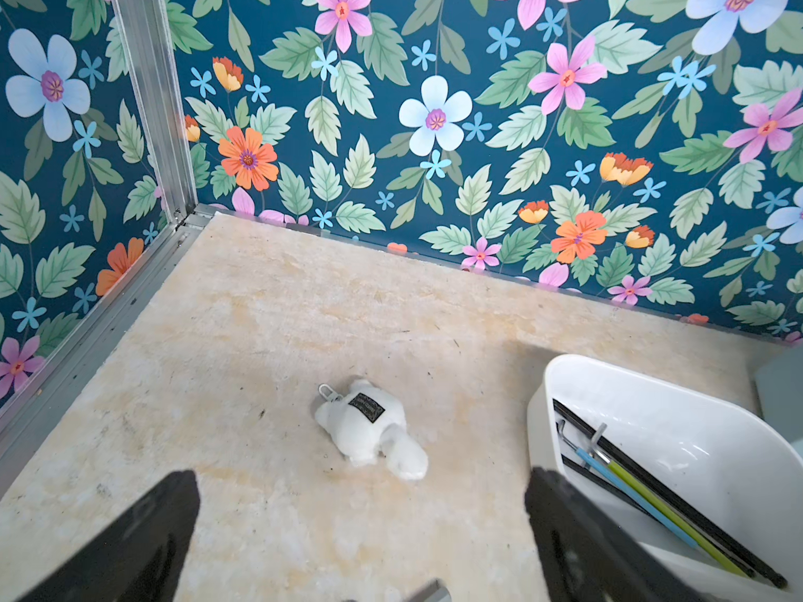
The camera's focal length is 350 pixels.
How far does the arm still need to advance before the fingertips are even with the small white plush toy at column 372, row 430?
approximately 6.0 inches
